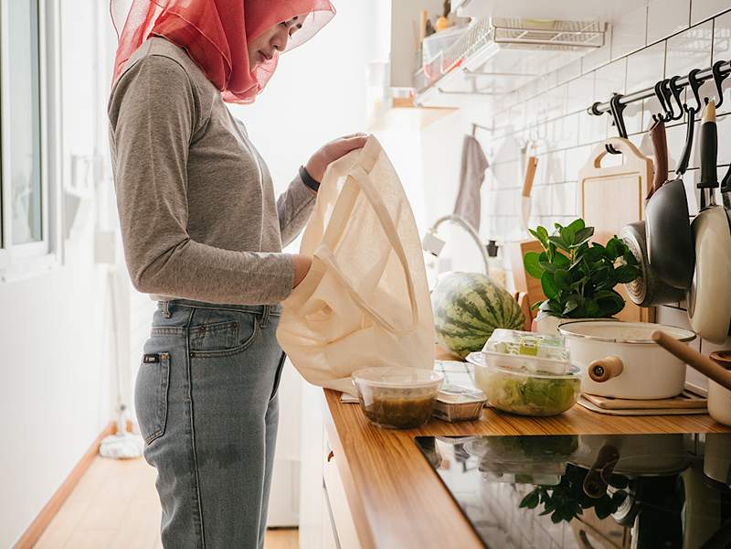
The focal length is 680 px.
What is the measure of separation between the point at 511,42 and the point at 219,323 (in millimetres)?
871

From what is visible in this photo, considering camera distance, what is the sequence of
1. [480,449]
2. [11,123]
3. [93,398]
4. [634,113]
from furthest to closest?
[93,398] → [11,123] → [634,113] → [480,449]

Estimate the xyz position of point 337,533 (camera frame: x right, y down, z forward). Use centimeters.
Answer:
(-4, 39, 104)

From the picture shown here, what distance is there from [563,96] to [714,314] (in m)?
0.88

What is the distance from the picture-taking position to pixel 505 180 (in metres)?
2.20

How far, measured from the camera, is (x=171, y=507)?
1.12 m

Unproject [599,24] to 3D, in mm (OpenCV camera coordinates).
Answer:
(498, -531, 1454)

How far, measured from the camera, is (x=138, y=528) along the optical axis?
2695 mm

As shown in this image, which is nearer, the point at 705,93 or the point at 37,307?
the point at 705,93

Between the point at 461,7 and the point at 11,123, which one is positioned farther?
the point at 11,123

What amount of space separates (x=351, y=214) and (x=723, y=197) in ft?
1.88

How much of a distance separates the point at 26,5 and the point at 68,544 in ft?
6.91

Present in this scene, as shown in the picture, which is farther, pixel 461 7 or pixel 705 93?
pixel 461 7

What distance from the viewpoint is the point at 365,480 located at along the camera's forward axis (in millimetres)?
760

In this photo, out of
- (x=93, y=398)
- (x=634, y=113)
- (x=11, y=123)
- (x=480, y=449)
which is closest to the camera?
(x=480, y=449)

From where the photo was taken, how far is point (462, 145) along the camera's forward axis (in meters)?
2.51

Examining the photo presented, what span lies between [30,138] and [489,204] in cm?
184

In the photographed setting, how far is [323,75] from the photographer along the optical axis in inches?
151

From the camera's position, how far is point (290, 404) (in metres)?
2.56

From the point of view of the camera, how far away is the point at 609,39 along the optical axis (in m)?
1.46

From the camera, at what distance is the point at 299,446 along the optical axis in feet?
8.45

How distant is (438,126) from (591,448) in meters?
2.53

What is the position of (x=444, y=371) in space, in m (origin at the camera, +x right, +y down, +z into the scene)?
(0.16, 0.19, 1.36)
